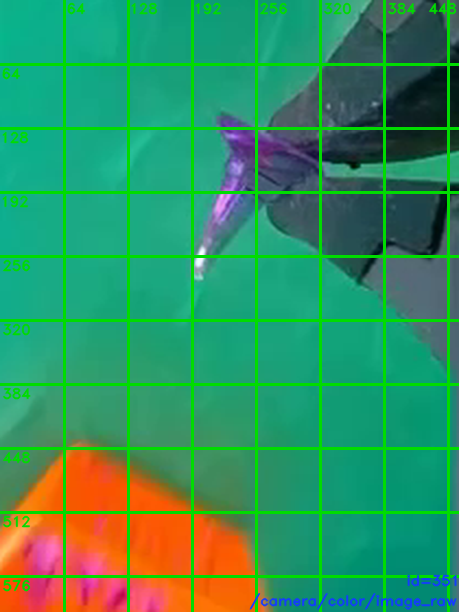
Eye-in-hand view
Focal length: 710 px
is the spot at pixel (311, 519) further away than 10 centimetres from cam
Yes
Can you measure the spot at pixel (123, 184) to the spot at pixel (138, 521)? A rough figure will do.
Roughly 13 centimetres
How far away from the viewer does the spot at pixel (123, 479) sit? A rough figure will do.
Roughly 30 centimetres
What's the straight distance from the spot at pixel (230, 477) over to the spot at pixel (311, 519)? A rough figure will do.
Roughly 4 centimetres
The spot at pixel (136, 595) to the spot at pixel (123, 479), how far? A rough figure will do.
Roughly 7 centimetres
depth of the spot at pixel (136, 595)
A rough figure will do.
Roughly 34 centimetres
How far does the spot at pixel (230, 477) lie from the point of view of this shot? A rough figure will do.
Roughly 31 centimetres
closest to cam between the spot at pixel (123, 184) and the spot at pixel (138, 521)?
The spot at pixel (123, 184)
